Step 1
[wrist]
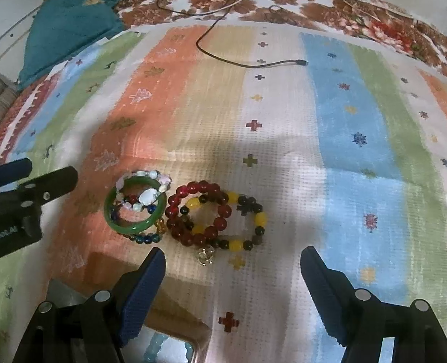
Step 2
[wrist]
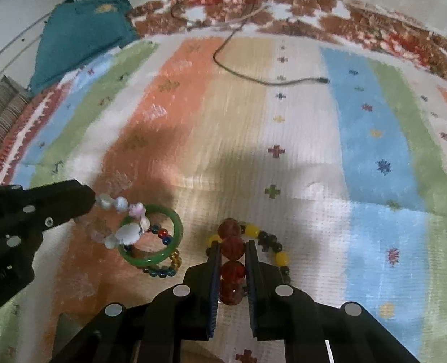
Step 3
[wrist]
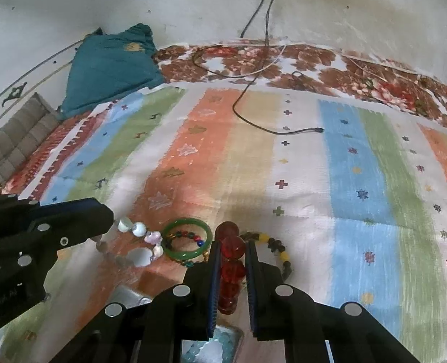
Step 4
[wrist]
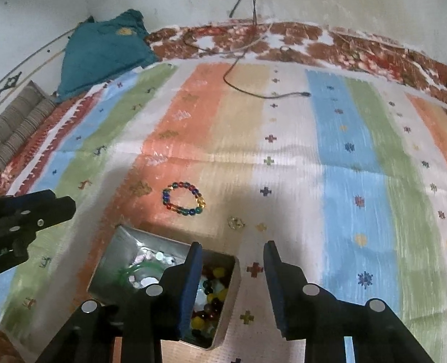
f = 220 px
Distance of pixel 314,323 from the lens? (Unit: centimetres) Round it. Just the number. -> 6
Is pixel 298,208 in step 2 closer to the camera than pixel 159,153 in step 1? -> Yes.
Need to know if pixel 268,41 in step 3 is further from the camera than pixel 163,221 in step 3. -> Yes.
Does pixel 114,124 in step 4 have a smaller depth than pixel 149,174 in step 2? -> No.
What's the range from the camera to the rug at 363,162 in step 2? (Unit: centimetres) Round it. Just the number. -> 24
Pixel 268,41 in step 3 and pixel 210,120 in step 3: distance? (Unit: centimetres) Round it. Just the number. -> 57
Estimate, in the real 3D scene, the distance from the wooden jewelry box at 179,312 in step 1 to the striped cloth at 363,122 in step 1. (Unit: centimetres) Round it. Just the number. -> 34
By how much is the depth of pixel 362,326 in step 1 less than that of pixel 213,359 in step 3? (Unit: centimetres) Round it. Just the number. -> 14
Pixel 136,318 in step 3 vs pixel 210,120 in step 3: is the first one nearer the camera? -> Yes.
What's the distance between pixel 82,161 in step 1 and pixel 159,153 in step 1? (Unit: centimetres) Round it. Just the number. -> 12
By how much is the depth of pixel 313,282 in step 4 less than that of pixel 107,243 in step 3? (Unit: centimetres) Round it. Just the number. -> 8
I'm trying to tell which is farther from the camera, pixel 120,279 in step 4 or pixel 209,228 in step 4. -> pixel 209,228 in step 4
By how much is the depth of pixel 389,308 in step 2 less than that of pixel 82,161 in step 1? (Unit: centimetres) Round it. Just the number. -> 13
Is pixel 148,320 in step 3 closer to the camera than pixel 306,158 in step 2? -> Yes.
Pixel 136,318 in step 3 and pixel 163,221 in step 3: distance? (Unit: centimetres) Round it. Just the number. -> 27
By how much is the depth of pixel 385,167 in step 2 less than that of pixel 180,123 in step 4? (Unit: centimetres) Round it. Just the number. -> 21
